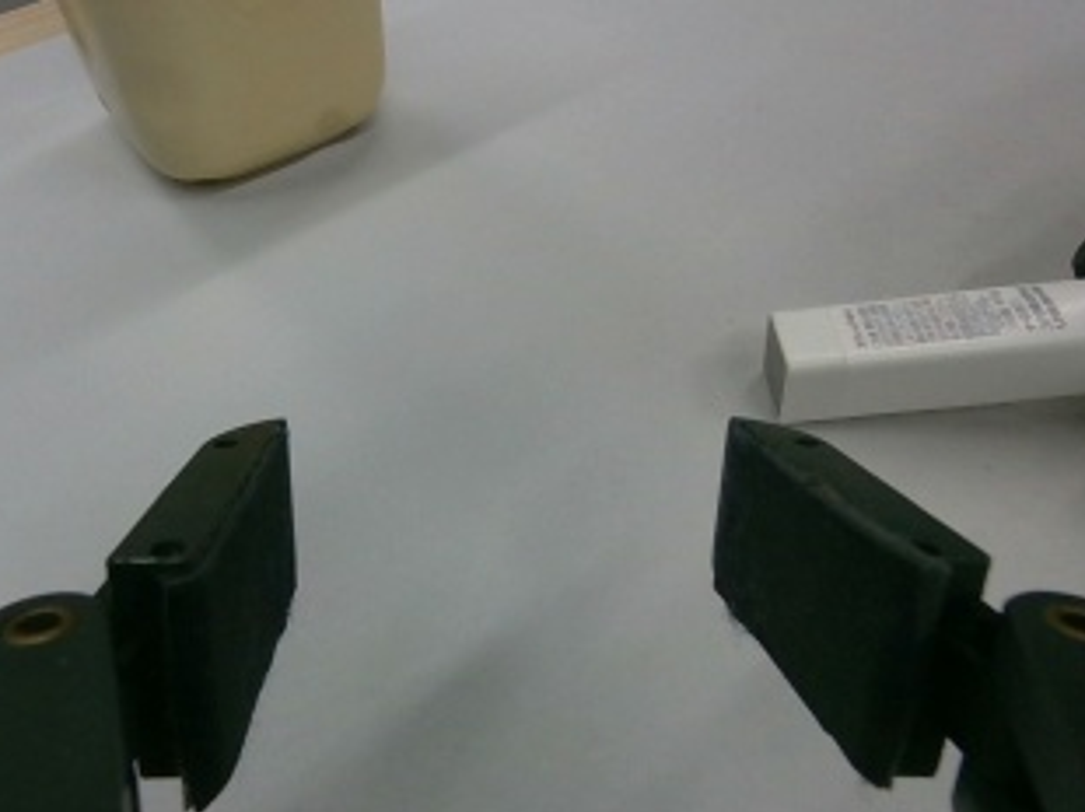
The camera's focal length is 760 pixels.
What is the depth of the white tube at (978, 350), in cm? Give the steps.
Real size ~ 2.5 cm
Opposite edges: (973, 293), (984, 405)
Apparent size = sqrt((984 - 973)**2 + (405 - 293)**2) = 113 px
Depth = focal length * real size / apparent size = 760 * 2.5 / 113 = 16.8 cm
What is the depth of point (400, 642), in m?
0.15
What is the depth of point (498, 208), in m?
0.24
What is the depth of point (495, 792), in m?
0.13
